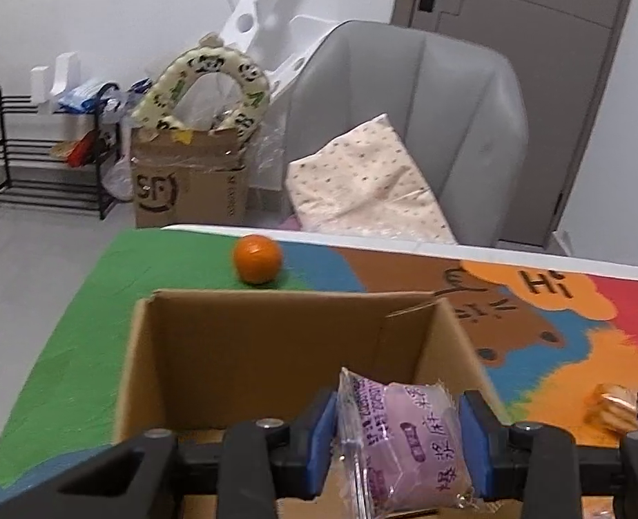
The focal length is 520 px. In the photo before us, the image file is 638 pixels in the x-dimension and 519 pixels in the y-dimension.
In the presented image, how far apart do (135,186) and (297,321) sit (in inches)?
62.66

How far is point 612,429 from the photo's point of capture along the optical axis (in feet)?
1.019

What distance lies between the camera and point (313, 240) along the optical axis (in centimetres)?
51.5

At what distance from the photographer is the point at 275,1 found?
5.212 ft

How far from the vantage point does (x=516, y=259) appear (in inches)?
20.63

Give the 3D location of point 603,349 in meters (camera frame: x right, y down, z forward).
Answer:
(0.251, 0.080, 0.403)

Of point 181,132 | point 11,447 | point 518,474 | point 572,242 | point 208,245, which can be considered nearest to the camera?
point 518,474

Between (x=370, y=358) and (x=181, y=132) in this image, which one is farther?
(x=181, y=132)

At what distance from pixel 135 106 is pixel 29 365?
2.816ft

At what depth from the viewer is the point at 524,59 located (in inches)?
67.74

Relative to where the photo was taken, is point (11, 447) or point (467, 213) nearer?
point (11, 447)

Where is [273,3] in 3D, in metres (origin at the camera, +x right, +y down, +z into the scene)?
(-0.180, -0.862, 1.588)

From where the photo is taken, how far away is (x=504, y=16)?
1.645 m

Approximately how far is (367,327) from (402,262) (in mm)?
237

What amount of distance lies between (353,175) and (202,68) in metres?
0.757

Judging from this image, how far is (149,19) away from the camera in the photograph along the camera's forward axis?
1.686 m

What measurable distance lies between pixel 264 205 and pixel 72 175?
0.838 metres

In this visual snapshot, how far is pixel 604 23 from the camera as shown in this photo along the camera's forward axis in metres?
1.602

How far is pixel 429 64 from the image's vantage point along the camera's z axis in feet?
3.222

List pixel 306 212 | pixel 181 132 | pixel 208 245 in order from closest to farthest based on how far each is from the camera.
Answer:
pixel 208 245 < pixel 306 212 < pixel 181 132

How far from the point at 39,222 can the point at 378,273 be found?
184.0cm

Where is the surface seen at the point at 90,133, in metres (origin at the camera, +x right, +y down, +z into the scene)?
(-0.904, -0.488, 1.834)

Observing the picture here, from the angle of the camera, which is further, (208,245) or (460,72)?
(460,72)
